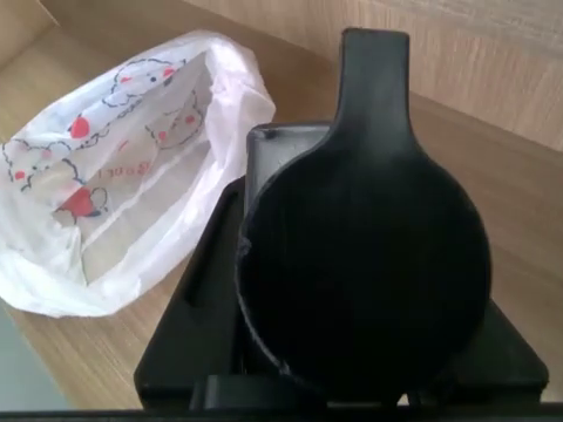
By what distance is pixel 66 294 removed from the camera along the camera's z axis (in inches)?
13.20

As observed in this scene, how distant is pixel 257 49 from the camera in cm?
52.7

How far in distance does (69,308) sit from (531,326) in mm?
385

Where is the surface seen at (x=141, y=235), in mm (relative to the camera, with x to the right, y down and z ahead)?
(-155, 26, 426)

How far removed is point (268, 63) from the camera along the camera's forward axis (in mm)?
510

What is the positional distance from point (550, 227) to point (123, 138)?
436 millimetres

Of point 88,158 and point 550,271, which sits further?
point 88,158

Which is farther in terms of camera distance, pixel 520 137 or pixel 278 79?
pixel 278 79

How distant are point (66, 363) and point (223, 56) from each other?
346 millimetres

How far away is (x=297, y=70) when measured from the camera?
49.2cm

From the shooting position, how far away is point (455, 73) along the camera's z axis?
1.239 ft

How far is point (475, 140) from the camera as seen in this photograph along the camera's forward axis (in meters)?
0.39

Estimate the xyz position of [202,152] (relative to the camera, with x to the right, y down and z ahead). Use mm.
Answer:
(-94, -70, 461)

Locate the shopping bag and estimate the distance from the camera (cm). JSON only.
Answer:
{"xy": [103, 176], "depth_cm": 45.2}

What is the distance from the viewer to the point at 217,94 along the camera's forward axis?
16.78 inches

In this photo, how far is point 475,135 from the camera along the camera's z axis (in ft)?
1.29

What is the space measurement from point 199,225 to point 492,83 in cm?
30.4
